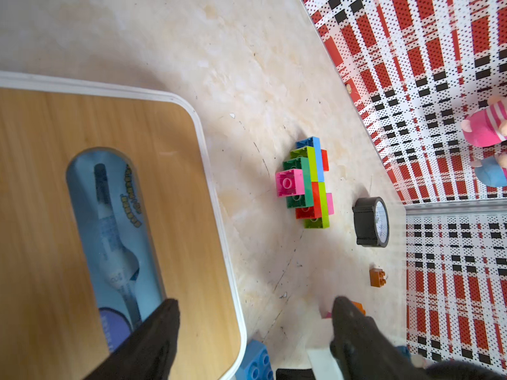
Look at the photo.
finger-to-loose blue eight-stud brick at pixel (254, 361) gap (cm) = 16.0
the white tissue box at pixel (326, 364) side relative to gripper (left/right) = right
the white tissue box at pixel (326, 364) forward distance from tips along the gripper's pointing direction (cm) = 1.5
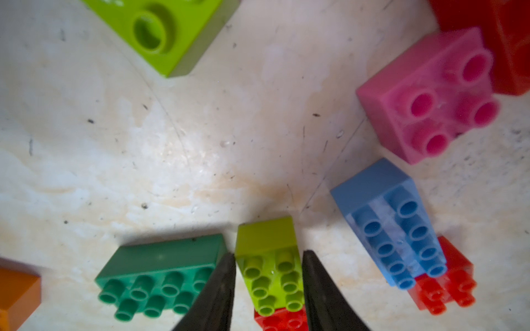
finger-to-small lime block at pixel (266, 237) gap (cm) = 1.5
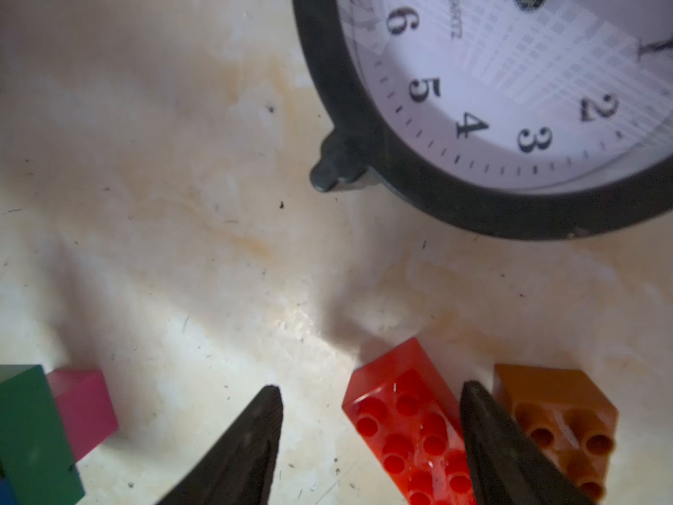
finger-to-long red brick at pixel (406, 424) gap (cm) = 1.6
